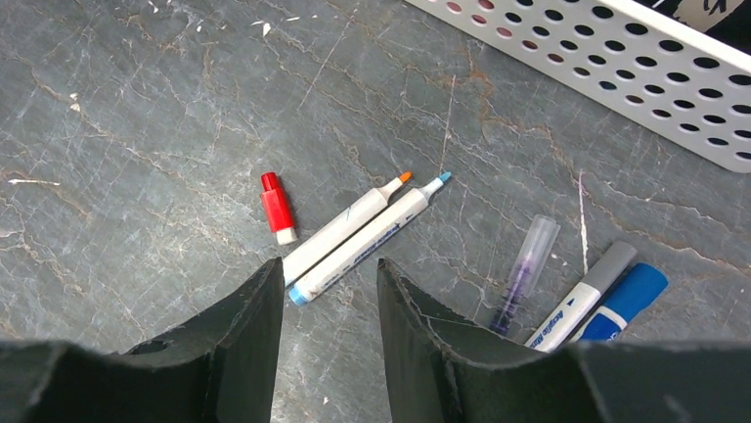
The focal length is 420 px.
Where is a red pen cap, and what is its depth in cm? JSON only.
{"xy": [274, 199], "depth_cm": 23.4}
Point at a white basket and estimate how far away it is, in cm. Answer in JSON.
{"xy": [663, 73], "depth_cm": 18.3}
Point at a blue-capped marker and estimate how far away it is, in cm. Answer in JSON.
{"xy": [642, 284], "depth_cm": 21.6}
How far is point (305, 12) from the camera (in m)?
0.254
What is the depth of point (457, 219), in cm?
23.8
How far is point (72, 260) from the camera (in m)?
0.254
